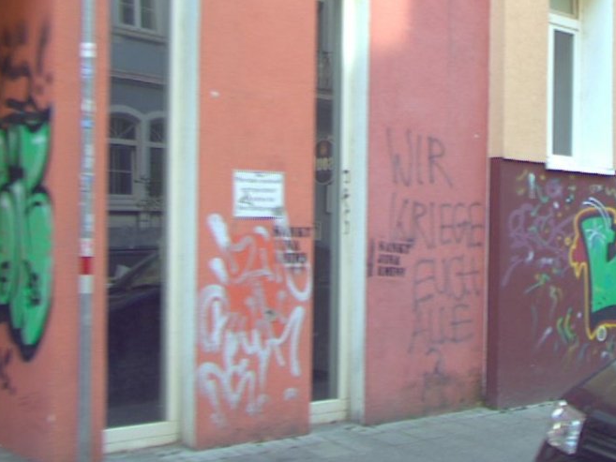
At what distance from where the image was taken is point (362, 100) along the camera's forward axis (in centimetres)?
681

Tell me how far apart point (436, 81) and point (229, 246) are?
2222 mm

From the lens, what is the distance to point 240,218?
6.06 metres

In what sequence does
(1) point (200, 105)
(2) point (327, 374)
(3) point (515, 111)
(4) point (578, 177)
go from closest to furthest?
1. (1) point (200, 105)
2. (2) point (327, 374)
3. (3) point (515, 111)
4. (4) point (578, 177)

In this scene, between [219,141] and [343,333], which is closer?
[219,141]

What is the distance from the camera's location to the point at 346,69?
22.4ft

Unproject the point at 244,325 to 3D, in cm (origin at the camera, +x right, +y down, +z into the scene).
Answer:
(-41, 60, 607)

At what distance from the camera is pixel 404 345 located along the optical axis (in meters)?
6.95

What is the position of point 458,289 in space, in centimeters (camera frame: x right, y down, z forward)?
(119, 45, 731)

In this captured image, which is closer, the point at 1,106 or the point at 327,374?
the point at 1,106

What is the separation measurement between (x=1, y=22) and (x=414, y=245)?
10.6 feet

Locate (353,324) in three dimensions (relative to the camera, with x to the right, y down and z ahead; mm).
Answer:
(342, 670, 6864)

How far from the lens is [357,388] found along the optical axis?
684 cm

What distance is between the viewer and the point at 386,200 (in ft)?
22.5

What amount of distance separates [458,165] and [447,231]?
51 centimetres

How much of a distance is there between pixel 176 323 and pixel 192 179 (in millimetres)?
898

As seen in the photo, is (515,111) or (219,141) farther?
(515,111)

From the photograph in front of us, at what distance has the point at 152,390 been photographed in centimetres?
585

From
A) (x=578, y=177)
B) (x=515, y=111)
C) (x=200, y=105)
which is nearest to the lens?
(x=200, y=105)

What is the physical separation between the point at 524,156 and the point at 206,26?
300cm

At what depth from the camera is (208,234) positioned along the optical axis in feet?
19.5

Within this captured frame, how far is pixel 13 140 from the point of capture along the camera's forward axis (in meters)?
5.74

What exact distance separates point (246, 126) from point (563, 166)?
3184mm
